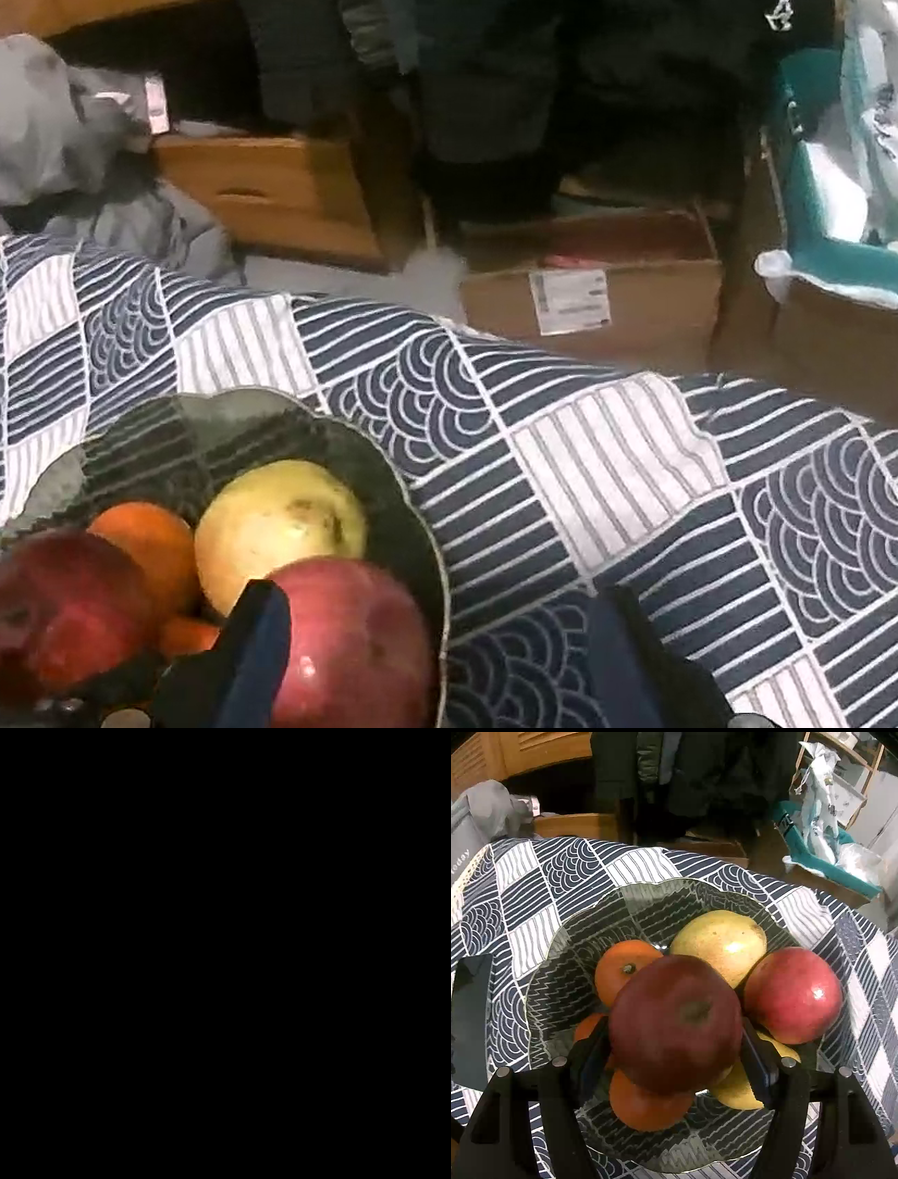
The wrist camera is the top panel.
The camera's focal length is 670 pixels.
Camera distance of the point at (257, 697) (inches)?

3.6 inches

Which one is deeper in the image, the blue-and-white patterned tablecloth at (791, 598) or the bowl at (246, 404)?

the bowl

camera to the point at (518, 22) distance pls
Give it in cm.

44.9 centimeters

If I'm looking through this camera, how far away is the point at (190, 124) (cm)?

86.9 centimeters

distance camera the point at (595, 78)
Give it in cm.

54.6 centimeters

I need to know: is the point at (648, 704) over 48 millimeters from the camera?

yes

